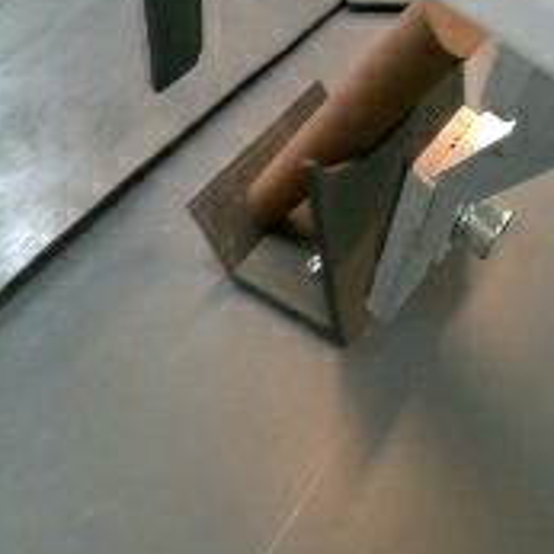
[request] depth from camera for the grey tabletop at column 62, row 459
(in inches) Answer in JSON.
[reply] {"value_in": 9.4}
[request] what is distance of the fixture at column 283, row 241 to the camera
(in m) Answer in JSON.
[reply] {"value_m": 0.291}
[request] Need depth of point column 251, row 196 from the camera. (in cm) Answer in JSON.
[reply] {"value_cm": 29.6}
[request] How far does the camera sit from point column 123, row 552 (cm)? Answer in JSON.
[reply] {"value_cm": 20.1}
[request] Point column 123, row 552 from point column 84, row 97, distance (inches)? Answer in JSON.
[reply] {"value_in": 11.3}
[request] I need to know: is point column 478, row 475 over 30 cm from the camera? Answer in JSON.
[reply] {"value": false}
